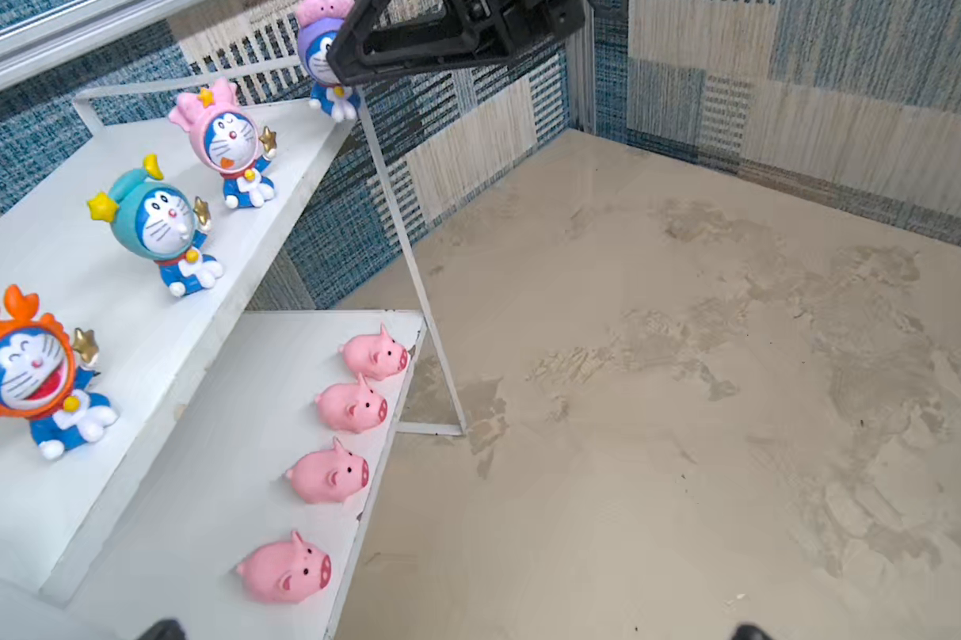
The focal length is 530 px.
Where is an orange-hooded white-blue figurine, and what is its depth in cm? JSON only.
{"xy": [21, 371], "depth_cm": 15.7}
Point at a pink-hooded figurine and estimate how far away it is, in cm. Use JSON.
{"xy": [238, 150], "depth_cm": 24.3}
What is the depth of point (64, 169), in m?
0.34
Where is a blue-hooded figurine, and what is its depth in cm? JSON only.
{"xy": [158, 225], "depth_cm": 20.1}
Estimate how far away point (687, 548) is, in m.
0.44
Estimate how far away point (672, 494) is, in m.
0.48
